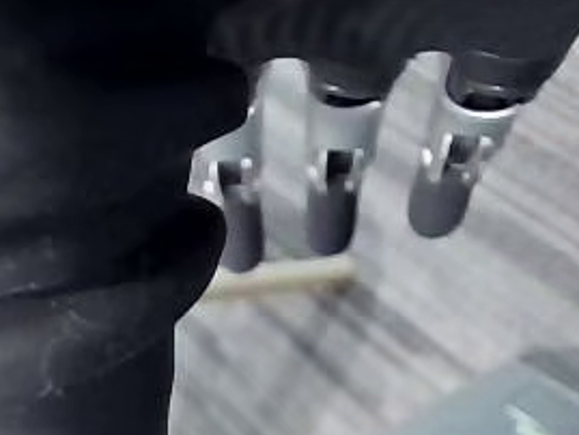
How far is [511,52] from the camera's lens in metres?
0.104

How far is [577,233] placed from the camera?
579mm

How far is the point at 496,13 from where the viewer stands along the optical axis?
0.090 m

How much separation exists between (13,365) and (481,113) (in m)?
0.112

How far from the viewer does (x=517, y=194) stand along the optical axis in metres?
0.614

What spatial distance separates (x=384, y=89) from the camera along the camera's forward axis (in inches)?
5.30

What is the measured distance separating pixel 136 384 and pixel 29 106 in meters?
0.030

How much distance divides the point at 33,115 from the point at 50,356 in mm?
21

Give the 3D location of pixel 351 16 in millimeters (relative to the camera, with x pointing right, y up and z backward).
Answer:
(8, 24, -83)

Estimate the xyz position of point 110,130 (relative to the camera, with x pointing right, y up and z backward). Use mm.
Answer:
(-14, 6, -52)

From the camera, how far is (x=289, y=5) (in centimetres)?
7.8

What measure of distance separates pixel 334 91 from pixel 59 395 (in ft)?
0.319

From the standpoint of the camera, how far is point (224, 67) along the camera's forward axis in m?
0.064

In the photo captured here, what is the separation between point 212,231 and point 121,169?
17 mm

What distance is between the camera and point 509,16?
91mm

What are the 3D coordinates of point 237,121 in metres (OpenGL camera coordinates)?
(-0.005, 0.009, -0.067)

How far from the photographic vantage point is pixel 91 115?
0.051 metres
